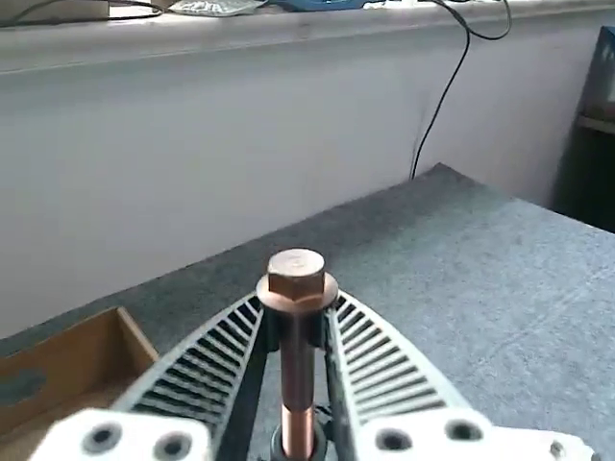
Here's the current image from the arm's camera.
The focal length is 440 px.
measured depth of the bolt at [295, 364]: 12.4 centimetres
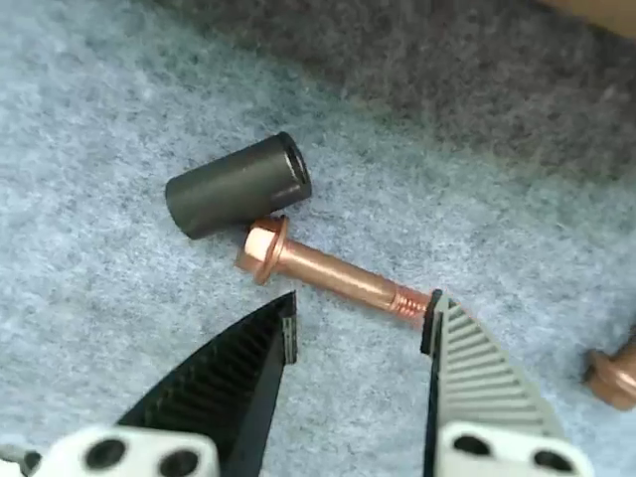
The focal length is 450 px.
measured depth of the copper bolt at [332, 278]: 12.7 centimetres
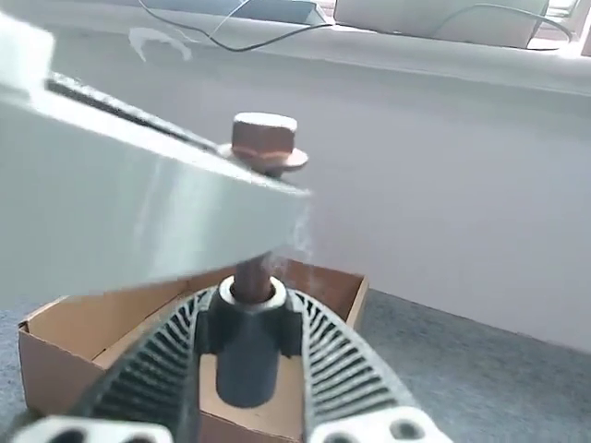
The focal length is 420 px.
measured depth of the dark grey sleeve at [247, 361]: 11.3 centimetres
